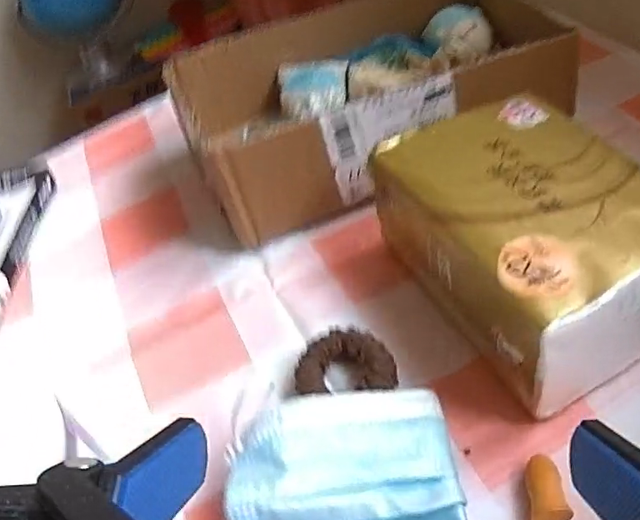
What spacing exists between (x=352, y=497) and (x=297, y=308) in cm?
12.4

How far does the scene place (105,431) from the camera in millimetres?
277

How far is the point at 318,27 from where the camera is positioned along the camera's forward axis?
0.41m

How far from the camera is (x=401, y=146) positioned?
0.28 m

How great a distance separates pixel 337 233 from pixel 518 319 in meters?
0.15

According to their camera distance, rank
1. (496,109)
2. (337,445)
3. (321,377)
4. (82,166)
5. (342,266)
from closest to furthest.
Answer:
1. (337,445)
2. (321,377)
3. (496,109)
4. (342,266)
5. (82,166)

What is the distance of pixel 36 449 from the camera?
19.5 cm

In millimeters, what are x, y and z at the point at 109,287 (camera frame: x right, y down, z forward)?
(-124, 15, 350)

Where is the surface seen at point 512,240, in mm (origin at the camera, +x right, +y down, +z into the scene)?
(71, -8, 221)

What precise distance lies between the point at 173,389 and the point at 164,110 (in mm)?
274

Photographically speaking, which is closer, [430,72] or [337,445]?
[337,445]

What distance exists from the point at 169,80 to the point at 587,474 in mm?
332

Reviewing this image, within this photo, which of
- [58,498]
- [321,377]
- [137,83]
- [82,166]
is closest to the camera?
[58,498]

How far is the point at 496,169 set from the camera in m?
0.25

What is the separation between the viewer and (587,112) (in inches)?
14.57

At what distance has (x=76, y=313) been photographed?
1.120 feet

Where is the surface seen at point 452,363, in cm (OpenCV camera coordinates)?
(5.7, 4.5, 26.1)

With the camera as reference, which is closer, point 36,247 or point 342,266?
point 342,266

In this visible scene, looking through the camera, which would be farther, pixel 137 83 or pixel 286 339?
pixel 137 83

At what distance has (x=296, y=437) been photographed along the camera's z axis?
205mm

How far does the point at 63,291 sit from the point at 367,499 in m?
0.25

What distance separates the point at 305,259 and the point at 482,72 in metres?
0.14

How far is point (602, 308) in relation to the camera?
19.7 cm
